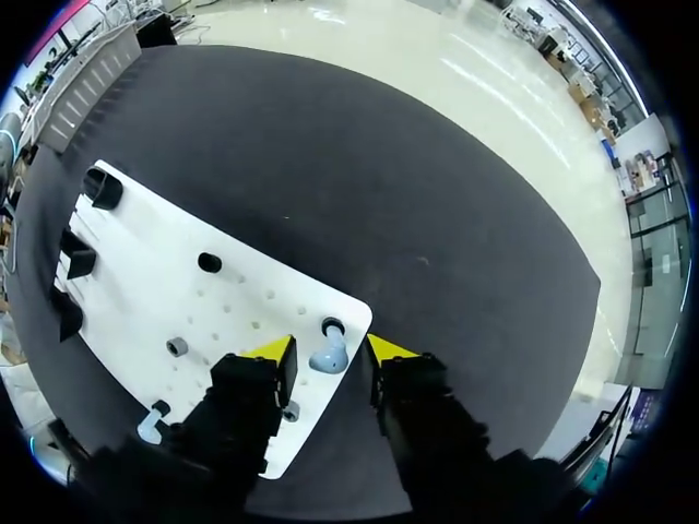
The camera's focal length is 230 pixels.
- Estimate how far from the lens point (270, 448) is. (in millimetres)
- That's 114 millimetres.
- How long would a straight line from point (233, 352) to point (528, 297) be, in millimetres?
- I get 242 millimetres.
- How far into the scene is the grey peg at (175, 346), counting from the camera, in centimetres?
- The grey peg at (175, 346) sits about 10.6 centimetres away.
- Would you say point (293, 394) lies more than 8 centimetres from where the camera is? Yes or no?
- Yes.
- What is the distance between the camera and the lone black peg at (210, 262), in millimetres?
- The lone black peg at (210, 262) sits about 118 millimetres away.
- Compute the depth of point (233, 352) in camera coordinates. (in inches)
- I'd estimate 4.8 inches.
